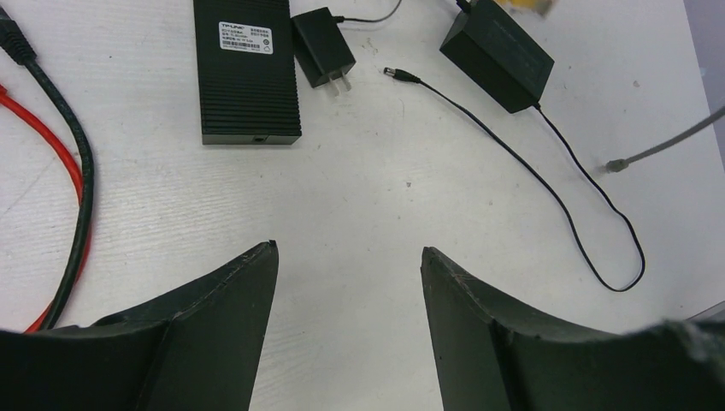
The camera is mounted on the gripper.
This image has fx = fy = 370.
Comparing the surface at (150, 366) and the surface at (386, 308), the smaller distance from the camera belongs to the surface at (150, 366).
The camera is separated from the surface at (61, 23) by twenty-four centimetres.
Taking the surface at (38, 167) as the reference, the surface at (343, 391) is farther away by six centimetres.
Of the surface at (501, 201) and the surface at (71, 202), the lower depth value goes to the surface at (71, 202).
The real-world distance between the surface at (38, 167) and the surface at (150, 366) is approximately twenty-three centimetres.
The estimated distance from the surface at (343, 391) to the surface at (61, 23) is thirty-two centimetres.
